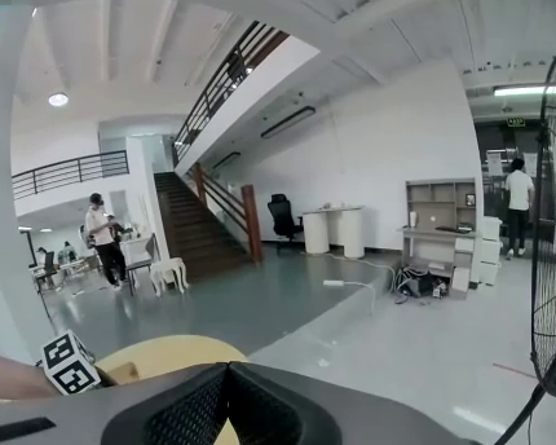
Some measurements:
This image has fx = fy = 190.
How far away from the viewer does the point at 371,291 sit, in m? A rough figure will do. Reply in plain English.
Answer: The distance between the lens and the point at 371,291 is 1.9 meters.
Less than 7.1 meters from the camera: is that where the point at 316,188 is? Answer yes or no.
Answer: Yes.
What distance is the point at 225,136 from the camera at, in m? A rough figure will do. Reply in plain English.
Answer: The distance from the camera to the point at 225,136 comes out to 3.7 meters.
what's the real distance the point at 225,136 to the point at 150,181
Use m. A rough figure will do. Reply in plain English.
Answer: As the crow flies, the point at 225,136 to the point at 150,181 is 1.9 meters.
i need the depth for the point at 114,344
Use m. A rough figure will do. Reply in plain English.
Answer: The point at 114,344 is at a depth of 1.0 meters.
Check: the point at 150,181 nearer than 6 meters to camera? Answer yes or no.
Answer: Yes.
What's the length of the vector from the point at 316,188 to the point at 139,326, in m? A rough figure will do. Reply in plain English.
Answer: Measured in 3D, the distance from the point at 316,188 to the point at 139,326 is 3.7 meters.
The point at 358,145 — depth, in m? A rough figure will do. Reply in plain English.
Answer: The image puts the point at 358,145 at a depth of 3.2 meters.
